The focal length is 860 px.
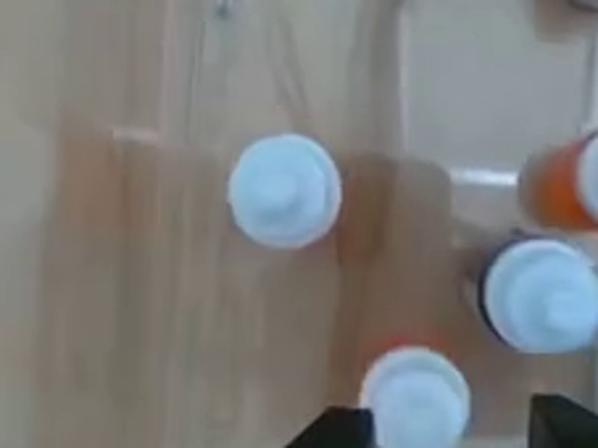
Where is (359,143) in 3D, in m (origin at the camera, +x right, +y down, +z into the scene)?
(0.012, -0.015, 0.166)

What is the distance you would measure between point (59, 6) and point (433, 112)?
0.075 metres

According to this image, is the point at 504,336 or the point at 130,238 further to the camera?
the point at 130,238

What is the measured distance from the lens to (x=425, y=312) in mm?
164

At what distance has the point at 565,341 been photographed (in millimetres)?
122

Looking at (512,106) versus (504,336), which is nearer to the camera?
(504,336)

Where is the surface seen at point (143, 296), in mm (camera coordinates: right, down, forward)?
(-30, 14, 169)

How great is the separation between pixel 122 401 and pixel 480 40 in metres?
0.099

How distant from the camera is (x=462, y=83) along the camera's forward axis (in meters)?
0.164

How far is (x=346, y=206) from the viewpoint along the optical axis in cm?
16.6

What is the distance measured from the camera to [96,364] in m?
0.169

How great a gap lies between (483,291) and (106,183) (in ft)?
0.252

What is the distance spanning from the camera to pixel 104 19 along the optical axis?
170 millimetres

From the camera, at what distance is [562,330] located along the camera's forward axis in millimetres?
121

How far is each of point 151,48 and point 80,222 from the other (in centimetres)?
3.6

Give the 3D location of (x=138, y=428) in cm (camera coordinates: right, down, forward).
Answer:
(-3.1, 4.1, 16.8)

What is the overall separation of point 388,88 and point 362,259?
34mm

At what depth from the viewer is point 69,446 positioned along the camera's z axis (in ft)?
0.556

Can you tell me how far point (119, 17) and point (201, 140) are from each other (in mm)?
28

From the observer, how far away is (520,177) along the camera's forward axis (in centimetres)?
16.3

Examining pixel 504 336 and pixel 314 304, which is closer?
pixel 504 336
